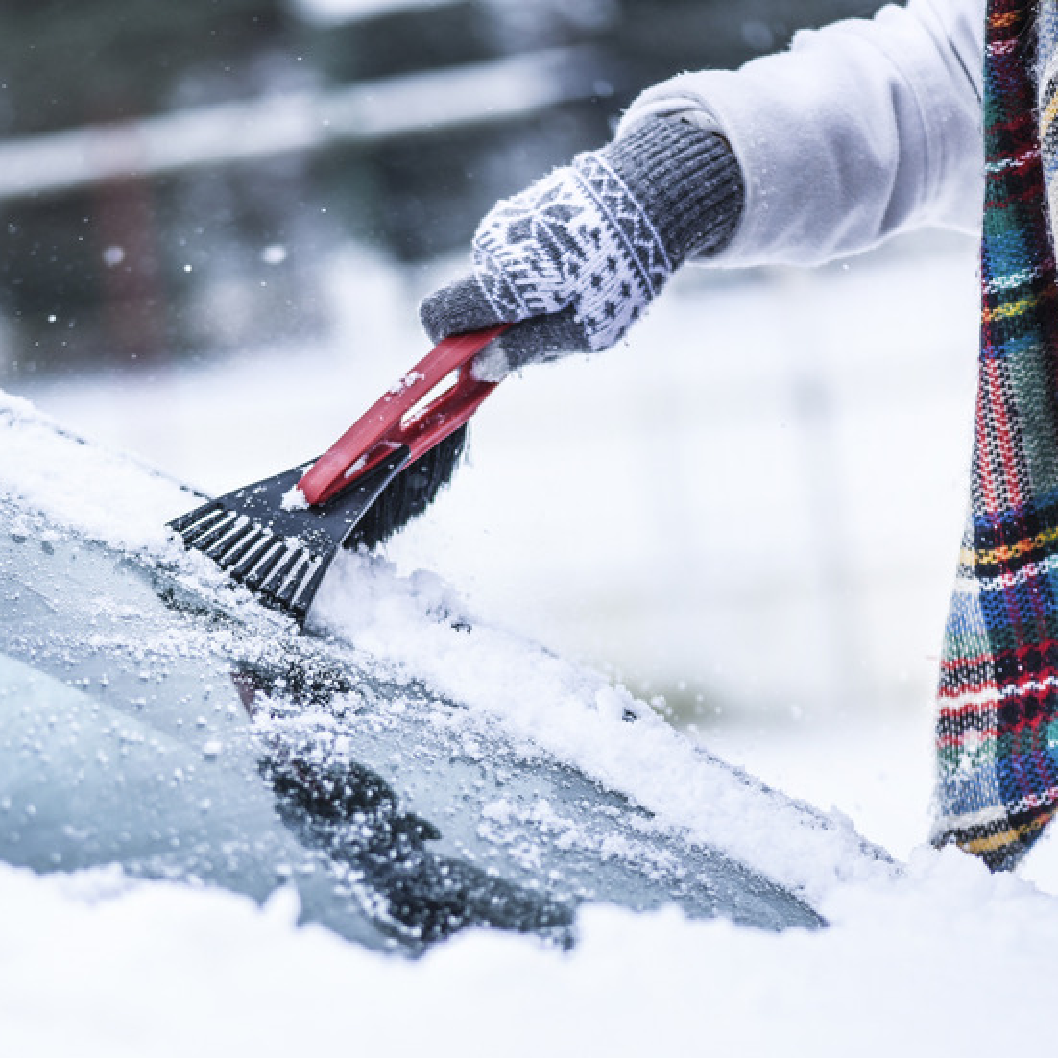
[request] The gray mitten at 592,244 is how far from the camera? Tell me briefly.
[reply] 33.9 inches.
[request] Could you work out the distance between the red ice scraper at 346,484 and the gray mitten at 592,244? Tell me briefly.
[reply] Estimated: 7.1 inches.
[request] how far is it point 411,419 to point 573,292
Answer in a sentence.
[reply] I'd say 4.2 inches.
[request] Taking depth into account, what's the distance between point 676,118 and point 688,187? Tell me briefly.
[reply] Approximately 2.0 inches.
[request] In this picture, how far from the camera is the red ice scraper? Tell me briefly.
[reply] Roughly 32.8 inches.
